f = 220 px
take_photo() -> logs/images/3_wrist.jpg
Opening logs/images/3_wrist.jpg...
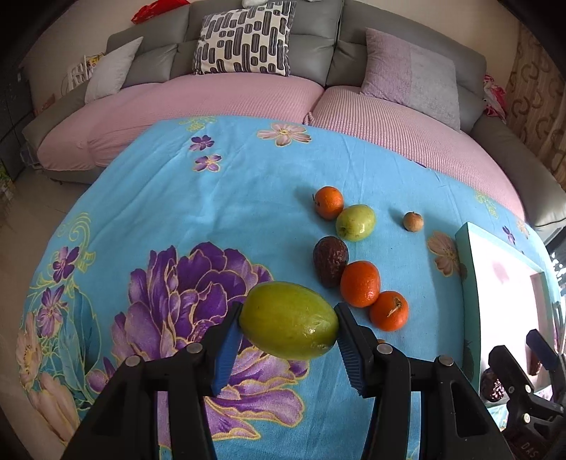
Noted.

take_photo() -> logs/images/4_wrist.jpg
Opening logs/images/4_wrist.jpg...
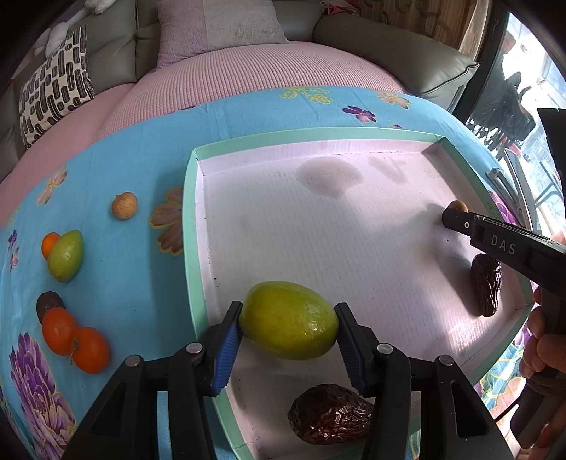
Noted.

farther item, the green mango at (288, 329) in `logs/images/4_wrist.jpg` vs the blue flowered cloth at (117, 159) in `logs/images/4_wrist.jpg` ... the blue flowered cloth
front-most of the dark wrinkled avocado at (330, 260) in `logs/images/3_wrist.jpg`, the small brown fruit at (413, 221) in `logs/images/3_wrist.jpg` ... the dark wrinkled avocado
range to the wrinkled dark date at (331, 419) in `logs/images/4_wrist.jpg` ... 0.075 metres
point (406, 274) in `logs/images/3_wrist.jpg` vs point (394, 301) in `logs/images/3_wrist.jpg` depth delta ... 0.045 metres
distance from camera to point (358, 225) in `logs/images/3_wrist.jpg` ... 0.201 metres
